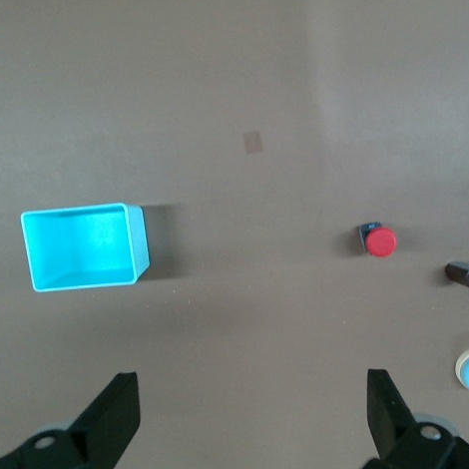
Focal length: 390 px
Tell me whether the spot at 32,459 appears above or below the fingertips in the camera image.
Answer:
below
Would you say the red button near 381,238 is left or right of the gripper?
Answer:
right
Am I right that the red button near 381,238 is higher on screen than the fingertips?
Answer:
yes
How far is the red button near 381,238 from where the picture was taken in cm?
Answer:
49.3 cm
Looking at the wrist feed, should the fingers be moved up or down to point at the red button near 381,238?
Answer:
up
